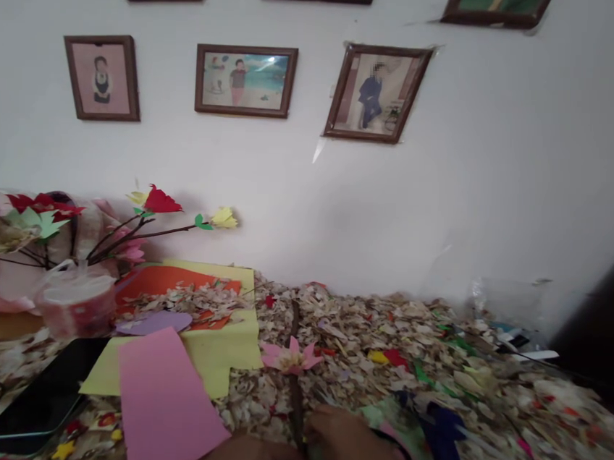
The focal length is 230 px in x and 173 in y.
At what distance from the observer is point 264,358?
0.372 meters

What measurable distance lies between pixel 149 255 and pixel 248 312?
1.124 feet

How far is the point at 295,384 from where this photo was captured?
13.59 inches

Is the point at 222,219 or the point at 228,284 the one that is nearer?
the point at 222,219

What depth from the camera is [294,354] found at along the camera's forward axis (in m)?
0.381

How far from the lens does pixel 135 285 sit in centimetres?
49.2

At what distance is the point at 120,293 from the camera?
45.8cm

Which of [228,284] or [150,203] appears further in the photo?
[228,284]

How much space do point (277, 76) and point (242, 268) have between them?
572 millimetres

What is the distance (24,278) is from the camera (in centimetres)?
32.9

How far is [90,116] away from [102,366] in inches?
25.76

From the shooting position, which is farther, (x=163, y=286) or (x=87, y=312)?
(x=163, y=286)

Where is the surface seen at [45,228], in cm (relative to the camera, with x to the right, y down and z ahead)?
(-39.4, -0.4, 28.4)

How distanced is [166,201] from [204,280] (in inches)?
11.14

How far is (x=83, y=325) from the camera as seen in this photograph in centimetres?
31.6

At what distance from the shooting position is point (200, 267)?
58.1 centimetres

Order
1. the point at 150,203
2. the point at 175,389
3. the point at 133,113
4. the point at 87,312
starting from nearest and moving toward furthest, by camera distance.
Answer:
the point at 175,389
the point at 87,312
the point at 150,203
the point at 133,113

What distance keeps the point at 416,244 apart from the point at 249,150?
0.493 metres

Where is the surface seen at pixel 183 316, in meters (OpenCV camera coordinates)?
(-0.244, 0.228, 0.412)

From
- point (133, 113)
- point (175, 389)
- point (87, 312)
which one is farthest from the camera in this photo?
point (133, 113)

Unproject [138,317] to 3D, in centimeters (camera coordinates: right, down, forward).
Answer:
(-33.3, 23.2, 39.9)

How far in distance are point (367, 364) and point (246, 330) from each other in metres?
0.233

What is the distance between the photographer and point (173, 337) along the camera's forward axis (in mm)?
349
